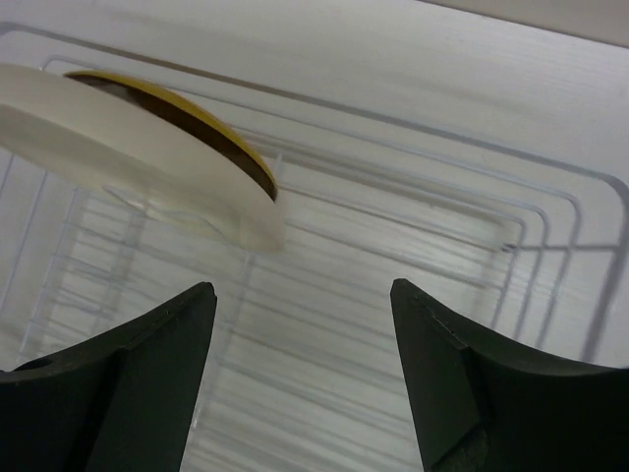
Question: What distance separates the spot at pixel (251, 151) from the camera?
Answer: 22.0 cm

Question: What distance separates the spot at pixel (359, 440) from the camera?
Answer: 30.7 cm

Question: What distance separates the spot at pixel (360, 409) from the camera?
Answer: 30.9 cm

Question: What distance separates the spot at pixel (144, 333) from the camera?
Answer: 9.3 cm

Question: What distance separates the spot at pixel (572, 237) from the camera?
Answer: 29.4 cm

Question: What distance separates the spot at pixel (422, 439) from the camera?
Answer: 11.0 cm

